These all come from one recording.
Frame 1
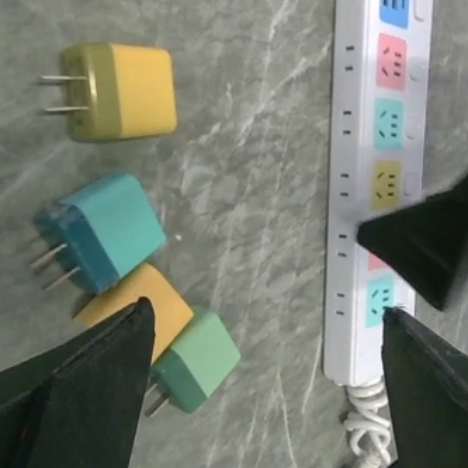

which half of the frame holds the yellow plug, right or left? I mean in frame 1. Left
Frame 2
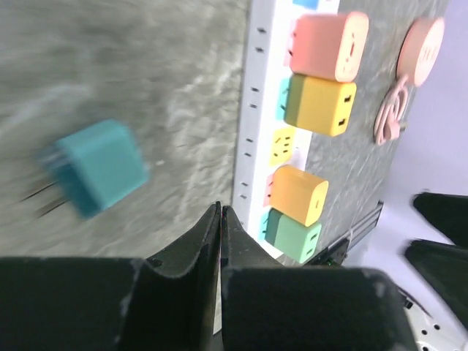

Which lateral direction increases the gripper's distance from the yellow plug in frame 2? Left
